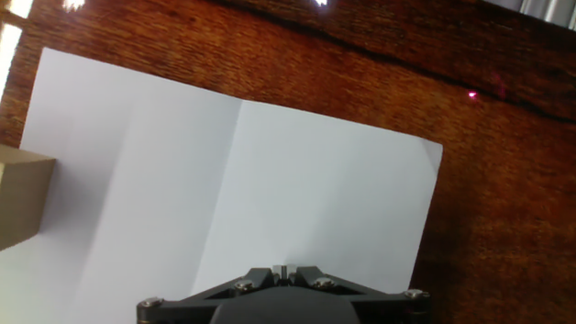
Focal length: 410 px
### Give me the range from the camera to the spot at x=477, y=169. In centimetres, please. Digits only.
31.0

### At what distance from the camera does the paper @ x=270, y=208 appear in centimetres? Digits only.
30.9

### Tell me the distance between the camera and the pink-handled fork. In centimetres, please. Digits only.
pink-handled fork not visible

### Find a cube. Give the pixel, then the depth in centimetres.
x=17, y=196, 27.2 cm

